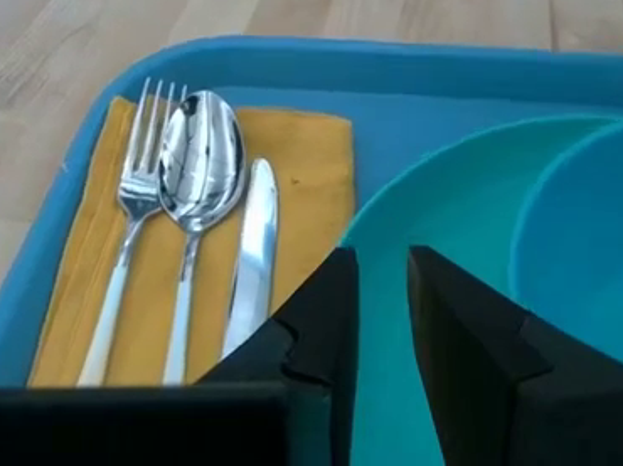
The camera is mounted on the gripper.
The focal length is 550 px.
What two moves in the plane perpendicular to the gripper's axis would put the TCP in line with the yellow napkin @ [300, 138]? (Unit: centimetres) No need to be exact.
The gripper should go 2cm left and 2cm down.
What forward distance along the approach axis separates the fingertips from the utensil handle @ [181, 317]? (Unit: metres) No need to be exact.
Still 0.08m.
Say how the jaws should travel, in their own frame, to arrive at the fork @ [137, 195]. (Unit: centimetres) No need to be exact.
Go 10cm left, 4cm down and 13cm forward.
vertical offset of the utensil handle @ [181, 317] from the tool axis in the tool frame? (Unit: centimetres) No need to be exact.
Shift 7cm down.
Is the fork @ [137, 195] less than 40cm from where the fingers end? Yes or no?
Yes.
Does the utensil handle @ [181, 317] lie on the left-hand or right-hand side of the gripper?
Pretty sure it's left.
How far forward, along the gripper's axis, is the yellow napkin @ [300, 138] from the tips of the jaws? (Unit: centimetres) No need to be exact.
Roughly 16cm.
